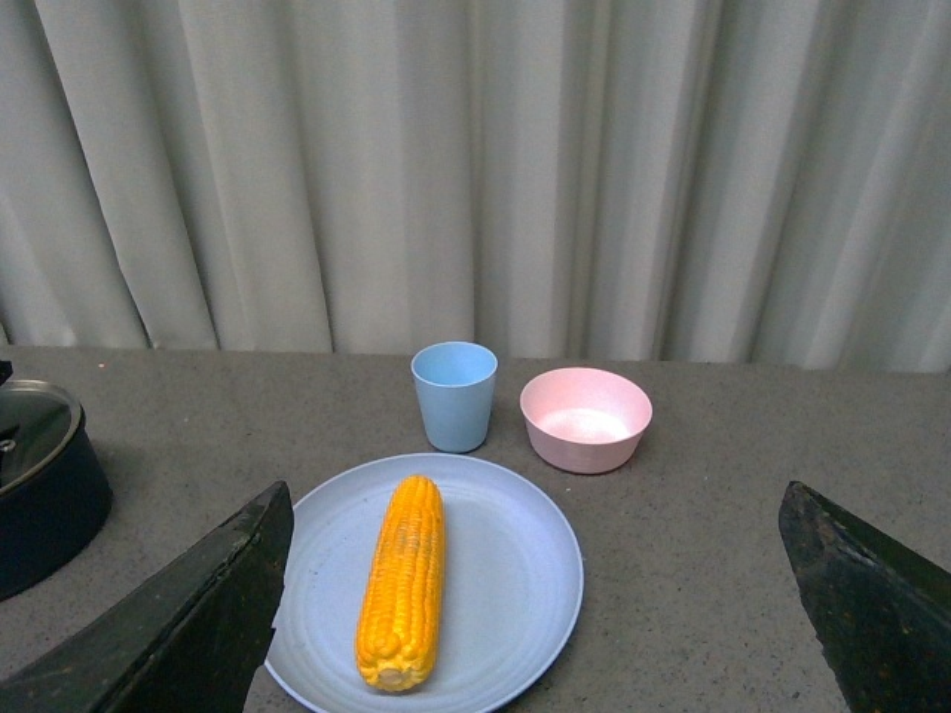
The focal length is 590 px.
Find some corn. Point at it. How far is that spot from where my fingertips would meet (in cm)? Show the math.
Where the fingertips would meet: pixel (522, 496), depth ≈ 10.0 cm
Corn: pixel (397, 630), depth ≈ 33.8 cm
Ahead = object depth - fingertip depth = 33.8 - 10.0 = 23.8 cm
Right of the fingertips ≈ -5.3 cm
Down from the fingertips ≈ 13.1 cm
Total distance = sqrt(ahead^2 + right^2 + down^2) = sqrt(23.8^2 + (-5.3)^2 + 13.1^2) = 27.7 cm
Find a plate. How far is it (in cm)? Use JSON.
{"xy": [513, 590], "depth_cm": 41.5}
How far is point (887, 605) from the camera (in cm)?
7.6
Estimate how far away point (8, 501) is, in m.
0.396
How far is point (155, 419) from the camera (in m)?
0.607
